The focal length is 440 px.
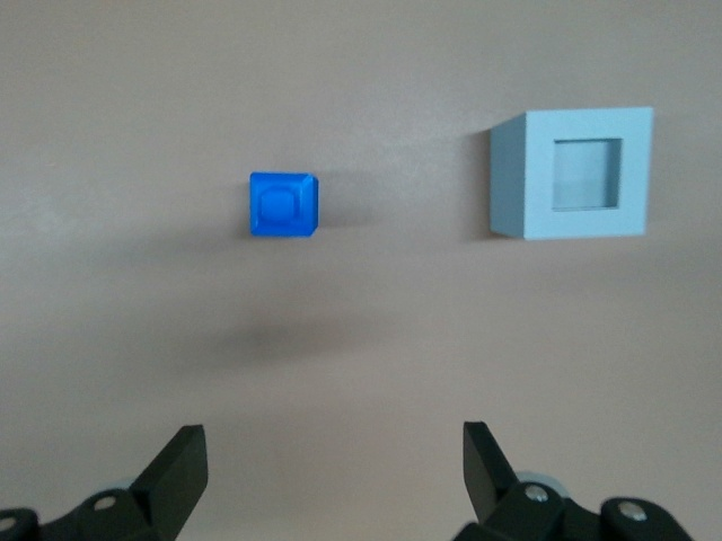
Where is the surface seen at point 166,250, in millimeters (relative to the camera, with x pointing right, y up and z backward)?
(-177, 18, -383)

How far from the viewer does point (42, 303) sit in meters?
0.39

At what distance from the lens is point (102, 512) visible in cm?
9.3

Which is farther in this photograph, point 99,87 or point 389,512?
point 389,512

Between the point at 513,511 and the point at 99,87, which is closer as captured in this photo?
the point at 513,511

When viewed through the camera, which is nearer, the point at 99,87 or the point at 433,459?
the point at 99,87

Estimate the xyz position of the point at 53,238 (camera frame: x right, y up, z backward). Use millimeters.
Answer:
(-274, 29, -377)

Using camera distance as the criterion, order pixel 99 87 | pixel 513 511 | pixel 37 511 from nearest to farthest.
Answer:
1. pixel 513 511
2. pixel 99 87
3. pixel 37 511

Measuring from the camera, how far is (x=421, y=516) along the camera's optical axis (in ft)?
1.42

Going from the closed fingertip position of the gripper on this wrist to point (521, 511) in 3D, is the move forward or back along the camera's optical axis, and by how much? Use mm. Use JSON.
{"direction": "back", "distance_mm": 67}

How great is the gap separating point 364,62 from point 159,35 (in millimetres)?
171

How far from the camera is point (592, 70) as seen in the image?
376mm

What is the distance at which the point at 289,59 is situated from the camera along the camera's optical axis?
36.3 cm

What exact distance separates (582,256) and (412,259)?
0.521 ft

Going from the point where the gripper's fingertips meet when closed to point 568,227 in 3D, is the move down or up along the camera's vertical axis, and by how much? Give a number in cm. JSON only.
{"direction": "up", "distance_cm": 8.5}

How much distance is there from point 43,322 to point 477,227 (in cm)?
40.1

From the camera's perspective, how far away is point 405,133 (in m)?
0.38

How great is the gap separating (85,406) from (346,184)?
0.32 meters

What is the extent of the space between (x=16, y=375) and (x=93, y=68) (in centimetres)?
28.4

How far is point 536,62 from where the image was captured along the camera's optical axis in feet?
1.22

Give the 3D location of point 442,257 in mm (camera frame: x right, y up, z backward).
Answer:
(70, 12, -395)

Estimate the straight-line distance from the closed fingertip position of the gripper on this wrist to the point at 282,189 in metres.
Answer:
0.19

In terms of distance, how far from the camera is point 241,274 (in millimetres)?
389

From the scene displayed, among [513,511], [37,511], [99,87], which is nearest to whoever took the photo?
[513,511]

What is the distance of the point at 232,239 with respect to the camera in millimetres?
384

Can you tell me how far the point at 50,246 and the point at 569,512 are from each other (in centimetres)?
43.7

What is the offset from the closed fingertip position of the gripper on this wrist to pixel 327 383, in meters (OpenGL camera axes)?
(-0.026, -0.053, -0.253)
